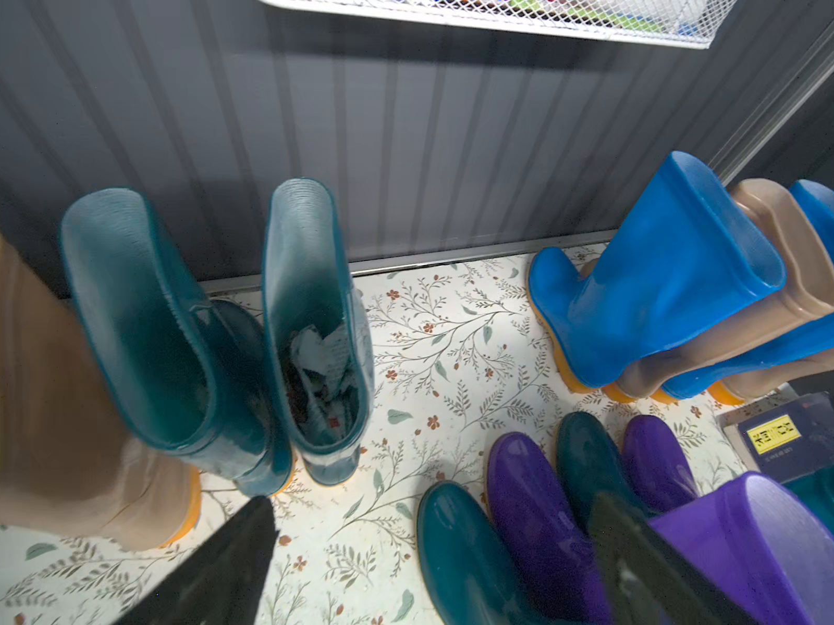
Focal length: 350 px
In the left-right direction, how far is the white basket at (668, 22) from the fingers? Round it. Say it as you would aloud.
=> right: twenty centimetres
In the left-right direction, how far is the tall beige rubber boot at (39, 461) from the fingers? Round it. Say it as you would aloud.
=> left: eighteen centimetres
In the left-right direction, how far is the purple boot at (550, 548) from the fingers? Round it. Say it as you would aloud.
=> right: eleven centimetres
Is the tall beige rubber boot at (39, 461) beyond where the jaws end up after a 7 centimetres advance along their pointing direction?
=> no
